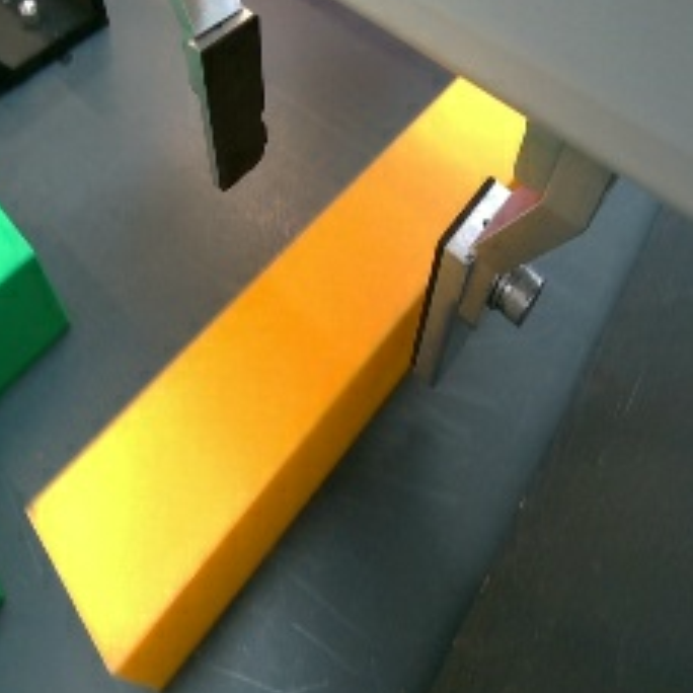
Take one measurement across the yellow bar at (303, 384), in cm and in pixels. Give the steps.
True span ~ 5.0 cm
Edge pixels: (219, 319), (360, 429)
Apparent span = sqrt((360 - 219)**2 + (429 - 319)**2) = 179 px
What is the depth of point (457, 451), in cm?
15.4
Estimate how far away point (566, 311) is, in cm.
17.7
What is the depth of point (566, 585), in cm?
11.3
